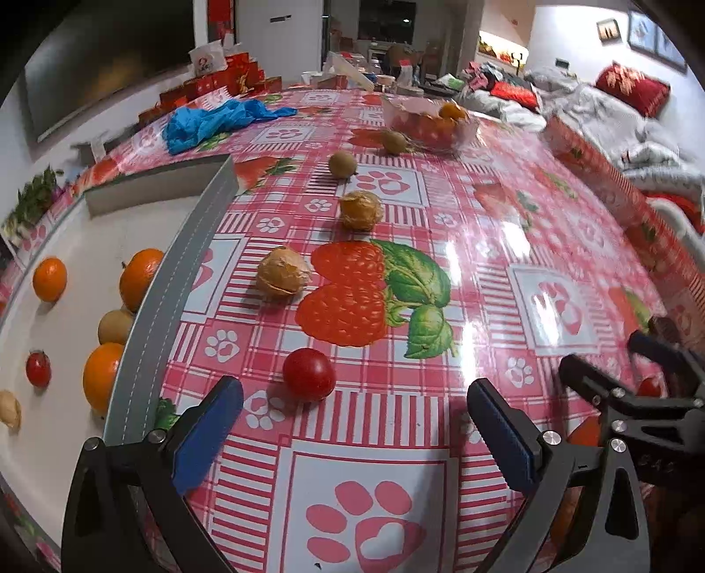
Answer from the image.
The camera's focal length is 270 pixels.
Give an estimate of the distance between the point at (x=153, y=162) and the point at (x=272, y=529). (in millimetres) Just the number.

425

The point at (x=285, y=301) and the point at (x=272, y=529): which of them is farther from the lens?

point at (x=285, y=301)

For this image, determine the depth of the point at (x=297, y=72). (in millimetres) Just the number.

2975

Depth of the point at (x=448, y=468) from the viewer? (in millimetres) Just the number.

96

Does the point at (x=416, y=229) appear closer to the camera than the point at (x=444, y=468) in this picture? (yes/no)

no

